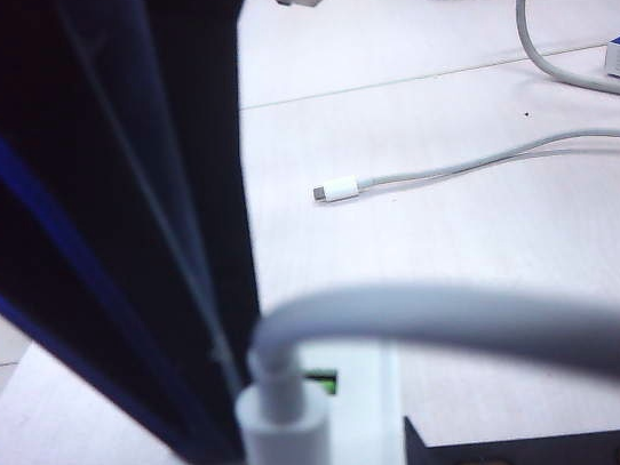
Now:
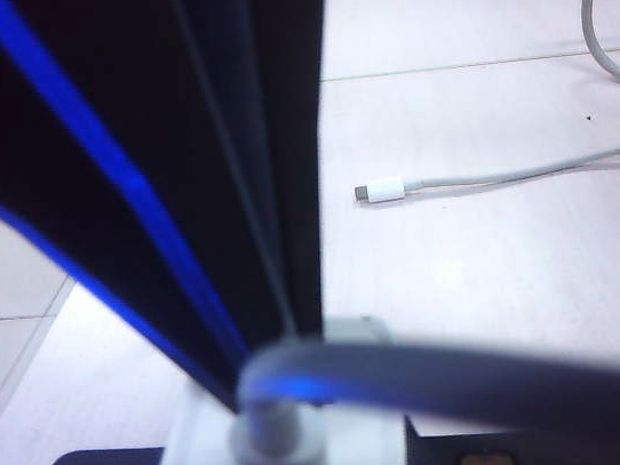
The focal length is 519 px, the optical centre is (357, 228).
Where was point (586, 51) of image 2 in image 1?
[527, 56]
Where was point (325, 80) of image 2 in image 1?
[287, 101]
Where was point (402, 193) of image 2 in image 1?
[355, 191]
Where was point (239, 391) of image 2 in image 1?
moved
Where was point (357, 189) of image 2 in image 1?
[315, 190]
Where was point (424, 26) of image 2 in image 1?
[383, 46]
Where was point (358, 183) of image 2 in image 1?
[316, 185]
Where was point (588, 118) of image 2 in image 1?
[526, 114]
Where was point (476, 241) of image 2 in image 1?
[421, 227]
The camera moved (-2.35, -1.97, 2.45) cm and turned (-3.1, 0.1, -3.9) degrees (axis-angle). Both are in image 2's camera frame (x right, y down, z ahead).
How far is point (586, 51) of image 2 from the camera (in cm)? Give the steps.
Match in image 1: (527, 56)
Lens distortion: small
Without the rotation = (527, 56) rotated by (3.1, -0.1, 3.9) degrees = (542, 37)
Shift in x = 542 - 586 = -44 px
Pixels from centre = 542 - 357 = 185 px
Depth = (focal length * move right - pixels from centre * move ahead) / shift = (519 * (-2.35) - 185 * 2.45) / (-44) = (-1219.65 - 453.25) / (-44) = -1672.9 / (-44) = 38.0 cm
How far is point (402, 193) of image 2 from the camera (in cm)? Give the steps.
Match in image 1: (355, 191)
Lens distortion: small
Without the rotation = (355, 191) rotated by (3.1, -0.1, 3.9) degrees = (358, 163)
Shift in x = 358 - 402 = -44 px
Pixels from centre = 358 - 357 = 1 px
Depth = (focal length * move right - pixels from centre * move ahead) / shift = (519 * (-2.35) - 1 * 2.45) / (-44) = (-1219.65 - 2.45) / (-44) = -1222.1 / (-44) = 27.8 cm
